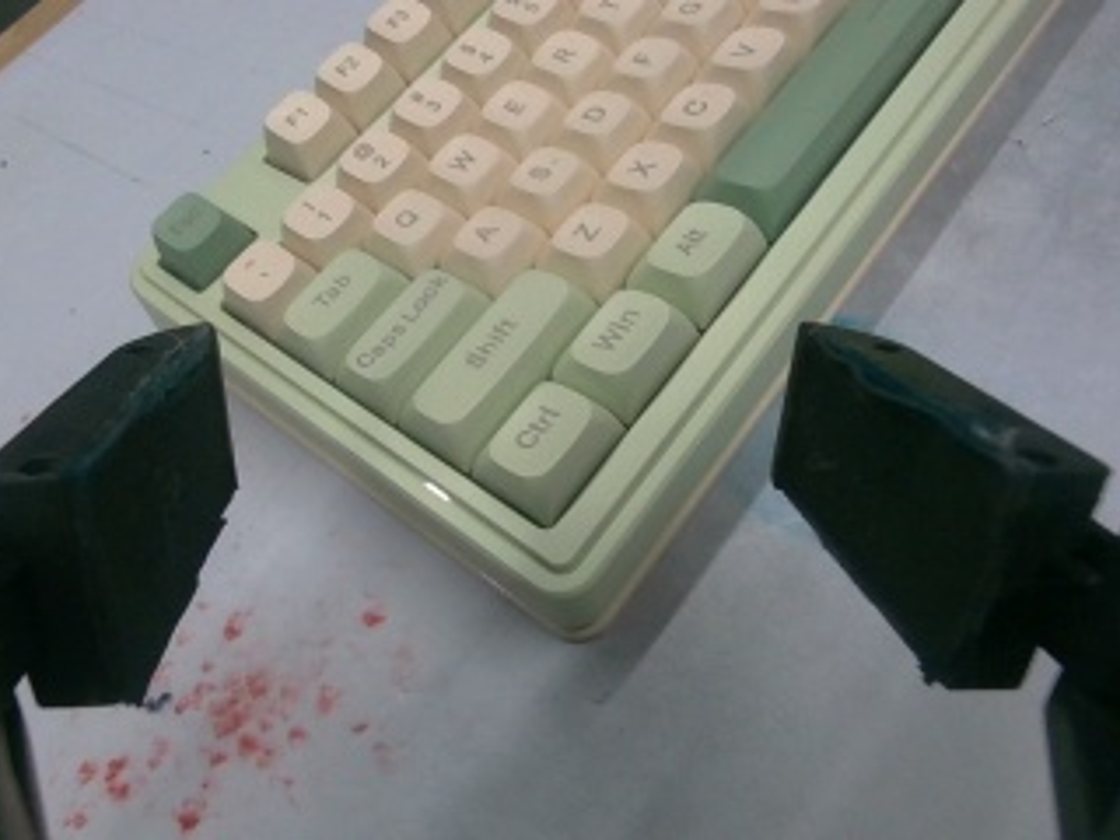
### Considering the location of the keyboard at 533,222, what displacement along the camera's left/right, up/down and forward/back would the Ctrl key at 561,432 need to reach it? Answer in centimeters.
0.2 to the left, 4.3 up, 3.0 forward

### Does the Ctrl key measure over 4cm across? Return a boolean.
False

